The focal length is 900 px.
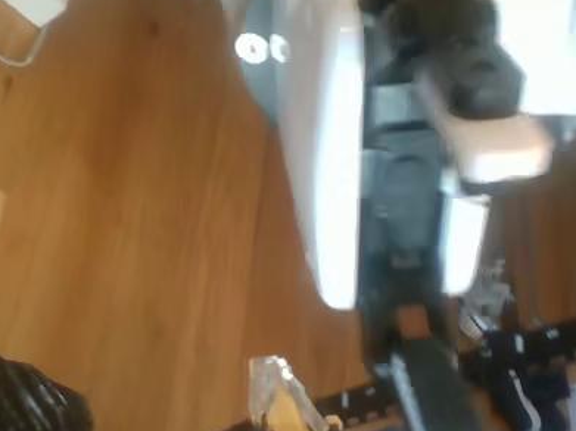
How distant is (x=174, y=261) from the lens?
7.224ft

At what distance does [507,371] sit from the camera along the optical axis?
1.803ft

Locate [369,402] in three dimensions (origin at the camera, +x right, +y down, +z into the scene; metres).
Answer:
(0.056, 0.128, 0.608)

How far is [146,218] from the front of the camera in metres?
2.174

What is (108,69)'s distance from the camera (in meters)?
2.259

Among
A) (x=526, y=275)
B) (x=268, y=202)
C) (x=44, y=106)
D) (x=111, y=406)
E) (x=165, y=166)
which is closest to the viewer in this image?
(x=111, y=406)

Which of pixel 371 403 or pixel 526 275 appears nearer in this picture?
pixel 371 403

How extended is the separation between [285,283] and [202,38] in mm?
746

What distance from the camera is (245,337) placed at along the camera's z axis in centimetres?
231.2

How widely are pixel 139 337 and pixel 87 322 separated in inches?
5.66

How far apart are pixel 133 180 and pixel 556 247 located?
1663 millimetres

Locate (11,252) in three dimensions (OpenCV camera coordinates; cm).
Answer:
(-55.9, 7.5, 182.8)

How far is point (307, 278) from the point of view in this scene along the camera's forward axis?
8.662 feet

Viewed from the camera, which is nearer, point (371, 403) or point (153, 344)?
point (371, 403)

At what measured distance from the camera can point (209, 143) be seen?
2.485 meters

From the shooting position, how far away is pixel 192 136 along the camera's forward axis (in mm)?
2437

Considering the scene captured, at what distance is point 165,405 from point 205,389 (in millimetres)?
142
